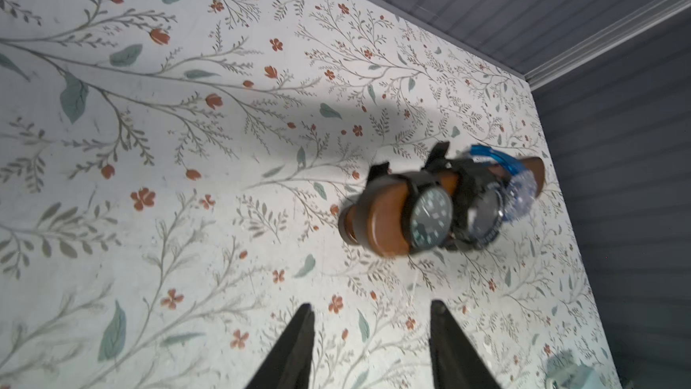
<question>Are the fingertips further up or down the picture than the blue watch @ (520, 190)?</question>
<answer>down</answer>
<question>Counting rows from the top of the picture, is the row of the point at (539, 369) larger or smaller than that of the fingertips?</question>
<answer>larger</answer>
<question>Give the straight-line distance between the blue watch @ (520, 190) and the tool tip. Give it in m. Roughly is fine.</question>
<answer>0.18</answer>
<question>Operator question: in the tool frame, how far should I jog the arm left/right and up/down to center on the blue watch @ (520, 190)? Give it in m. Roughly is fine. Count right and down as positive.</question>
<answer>0.13, 0.03</answer>
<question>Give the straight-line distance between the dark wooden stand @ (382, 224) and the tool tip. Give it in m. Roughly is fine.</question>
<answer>0.06</answer>
